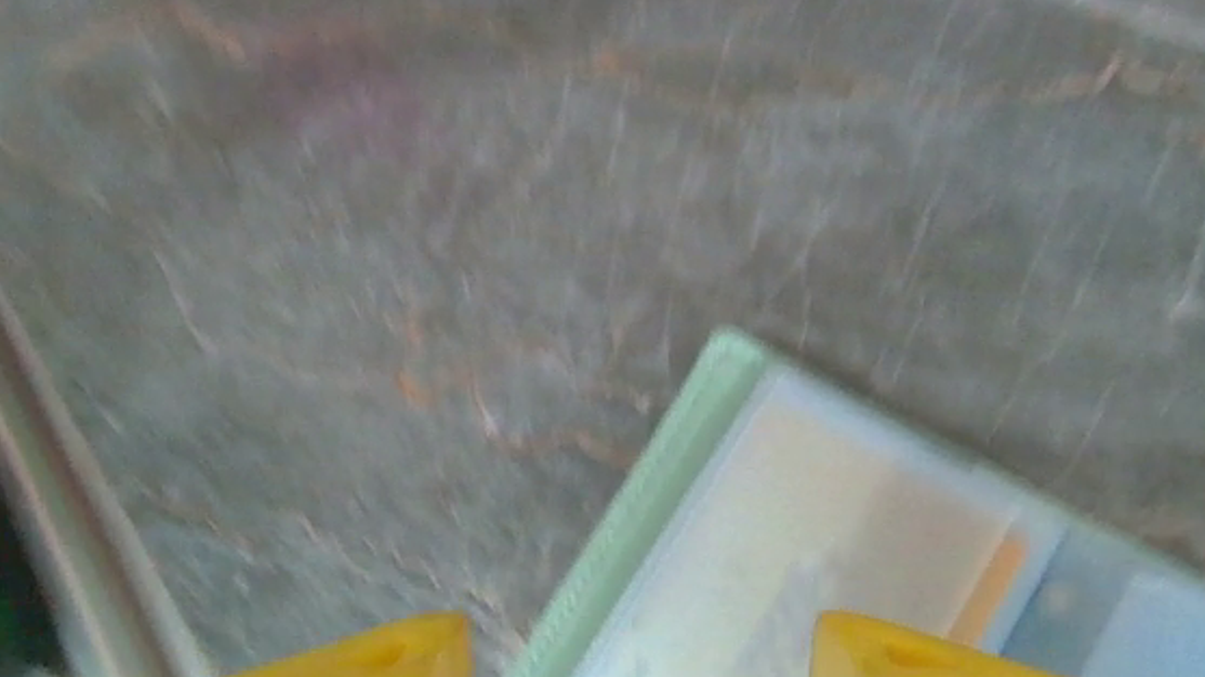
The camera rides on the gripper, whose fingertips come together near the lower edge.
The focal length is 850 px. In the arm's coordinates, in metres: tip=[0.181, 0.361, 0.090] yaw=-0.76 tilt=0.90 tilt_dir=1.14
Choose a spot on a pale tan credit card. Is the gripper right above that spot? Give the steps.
Pale tan credit card: pixel (846, 569)
Going straight down, the gripper lands at: (795, 659)
Error right in the picture ≈ 0.012 m
Error up in the picture ≈ 0.015 m
Picture right, in the arm's axes = (cos(yaw), sin(yaw)) = (cos(-0.76), sin(-0.76)) = (0.725, -0.689)
Picture up, in the arm's axes = (-sin(yaw), cos(yaw)) = (0.689, 0.725)
Move = error right × picture right + error up × picture up = 0.012 × (0.725, -0.689) + 0.015 × (0.689, 0.725) = (0.019, 0.003) m
New position = tip + move = (0.181, 0.361) + (0.019, 0.003) = (0.200, 0.364) m
Length of the move = √(0.019² + 0.003²) = 0.019 m
Lined up (within 0.02 m)? 0.019 < 0.02, so yes
